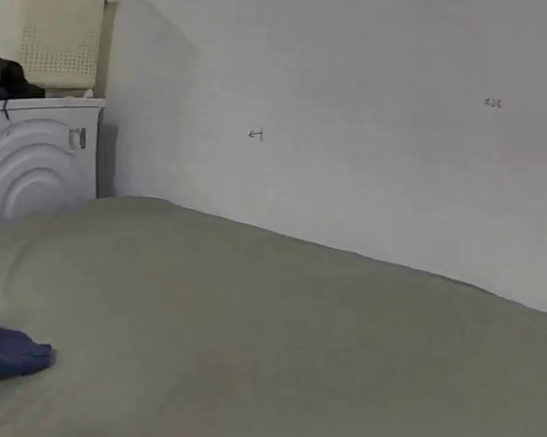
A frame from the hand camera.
Input: Guess how far the point at [408, 226] is from the lens. Tell me briefly.
Output: Approximately 101.1 cm.
Input: What distance separates the point at [403, 83] from the camera? Tell me briefly.
Output: Close to 97.2 cm.
Input: What's the range from the camera to the point at [372, 428]? Answer in a sentence.
Output: It's about 35.5 cm away.
Input: Is the distance from the camera to the point at [321, 153] greater than the distance to the point at [123, 11]? Return a boolean.
Output: False
Input: What's the distance to the point at [469, 148] from the camera position? Tell me briefly.
Output: Close to 91.5 cm.
Input: What's the depth to the point at [25, 318]? Answer in a sentence.
Output: The depth is 48.1 cm.
